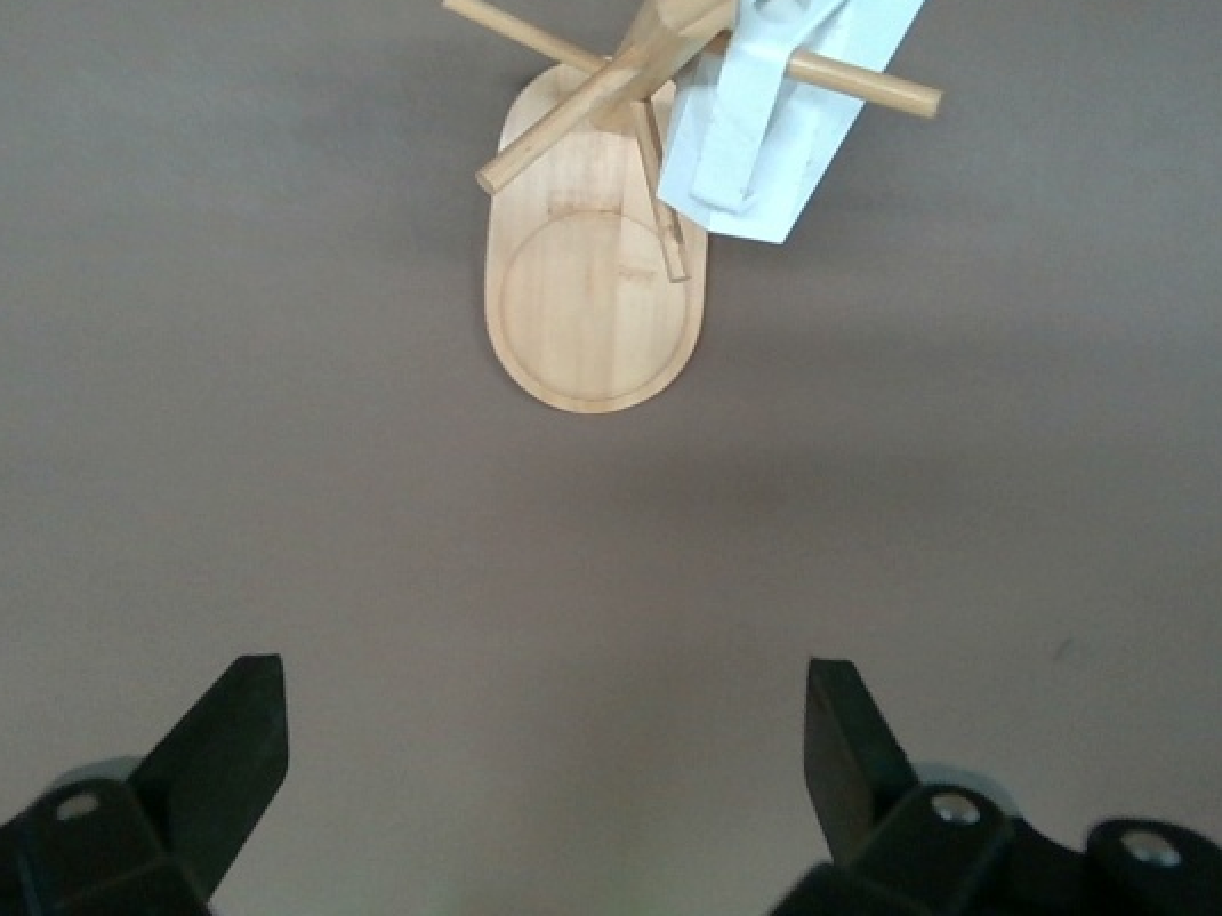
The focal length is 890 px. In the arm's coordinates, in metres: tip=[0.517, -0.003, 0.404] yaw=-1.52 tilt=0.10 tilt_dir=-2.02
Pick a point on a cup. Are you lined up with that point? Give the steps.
Cup: at (791, 90)
Going straight down, the gripper lands at: (527, 390)
Offset right in the image ≈ 0.093 m
Offset up in the image ≈ 0.140 m
Image right, in the arm's axes = (cos(yaw), sin(yaw)) = (cos(-1.52), sin(-1.52)) = (0.051, -0.999)
Image up, in the arm's axes = (-sin(yaw), cos(yaw)) = (0.999, 0.051)
Move = offset right × image right + offset up × image up = 0.093 × (0.051, -0.999) + 0.140 × (0.999, 0.051) = (0.145, -0.086) m
Target = tip + move = (0.517, -0.003) + (0.145, -0.086) = (0.662, -0.089) m
Distance to move = √(0.145² + (-0.086)²) = 0.169 m
Lined up (within 0.02 m)? 0.169 ≥ 0.02, so no
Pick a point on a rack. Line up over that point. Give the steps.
Rack: at (595, 277)
Going straight down, the gripper lands at: (527, 390)
Offset right in the image ≈ 0.044 m
Offset up in the image ≈ 0.071 m
Image right, in the arm's axes = (cos(yaw), sin(yaw)) = (cos(-1.52), sin(-1.52)) = (0.051, -0.999)
Image up, in the arm's axes = (-sin(yaw), cos(yaw)) = (0.999, 0.051)
Move = offset right × image right + offset up × image up = 0.044 × (0.051, -0.999) + 0.071 × (0.999, 0.051) = (0.073, -0.040) m
Target = tip + move = (0.517, -0.003) + (0.073, -0.040) = (0.590, -0.043) m
Distance to move = √(0.073² + (-0.040)²) = 0.083 m
Lined up before the move (within 0.02 m)? 0.083 ≥ 0.02, so no
